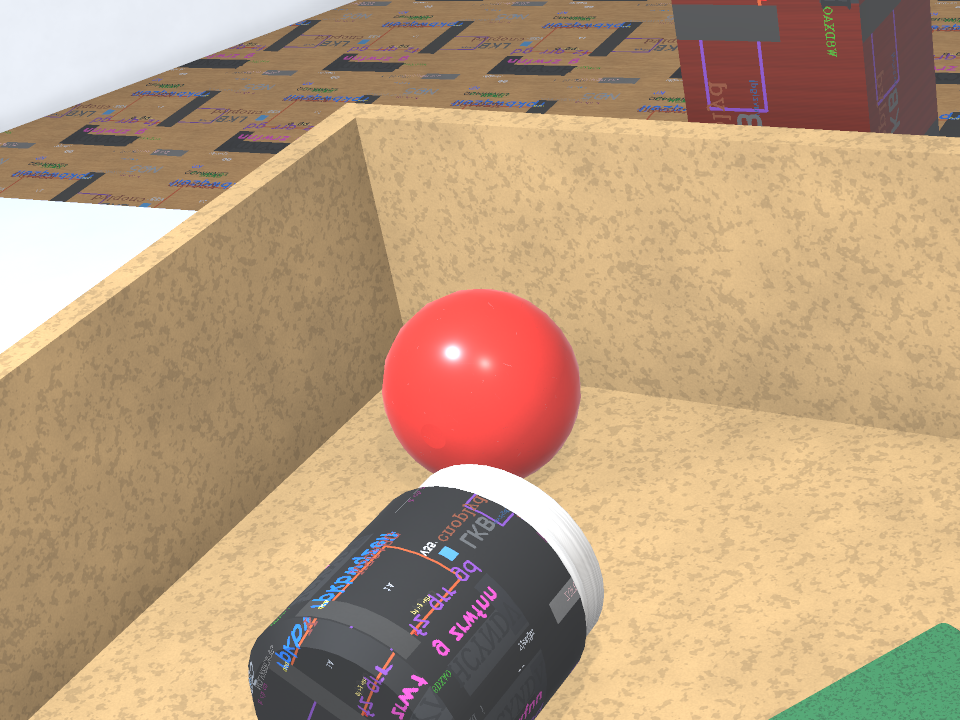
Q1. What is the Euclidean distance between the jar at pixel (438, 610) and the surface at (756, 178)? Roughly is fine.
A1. 23 centimetres.

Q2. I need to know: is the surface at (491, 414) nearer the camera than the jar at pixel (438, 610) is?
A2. No.

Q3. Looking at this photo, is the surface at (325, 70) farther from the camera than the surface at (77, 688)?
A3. Yes.

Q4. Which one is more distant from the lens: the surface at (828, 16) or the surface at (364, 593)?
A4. The surface at (828, 16).

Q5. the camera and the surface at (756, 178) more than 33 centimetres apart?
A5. Yes.

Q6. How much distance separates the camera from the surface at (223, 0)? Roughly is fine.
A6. 345 centimetres.

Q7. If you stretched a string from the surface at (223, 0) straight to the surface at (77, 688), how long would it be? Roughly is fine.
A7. 289 centimetres.

